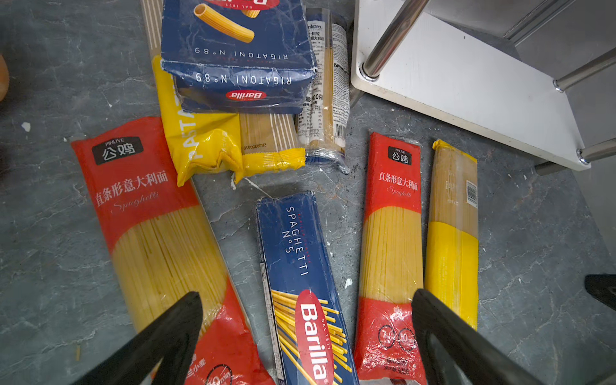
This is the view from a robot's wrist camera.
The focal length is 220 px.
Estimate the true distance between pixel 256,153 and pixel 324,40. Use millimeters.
212 mm
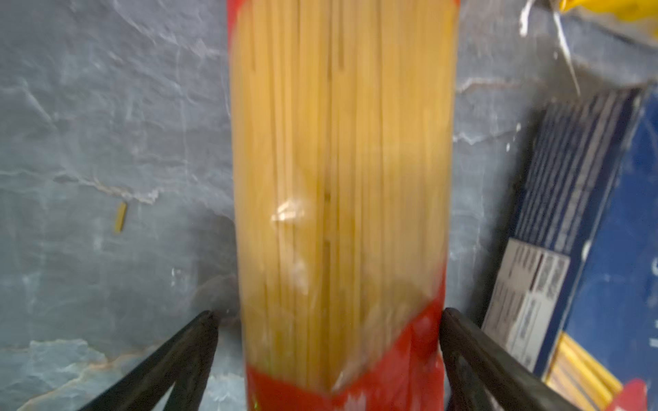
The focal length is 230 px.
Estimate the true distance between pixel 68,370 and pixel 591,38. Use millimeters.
266 mm
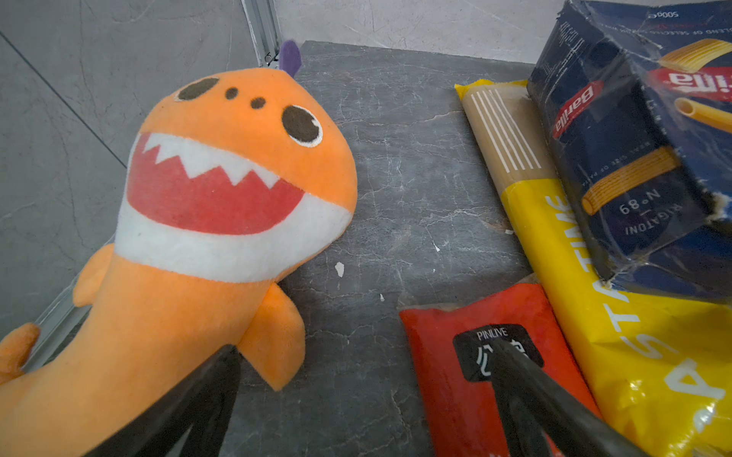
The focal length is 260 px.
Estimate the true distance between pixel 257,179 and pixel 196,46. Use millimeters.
301 mm
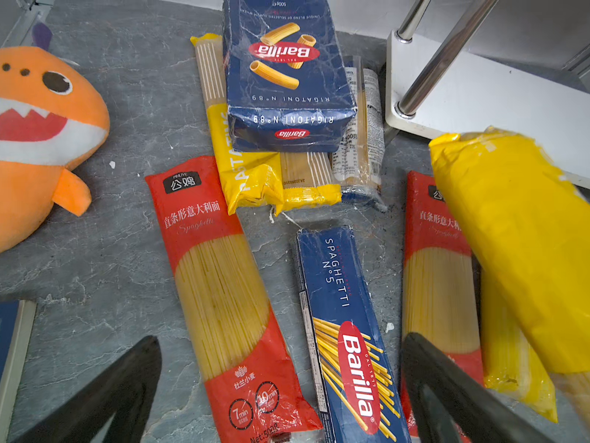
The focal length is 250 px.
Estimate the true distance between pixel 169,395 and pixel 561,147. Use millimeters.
592 mm
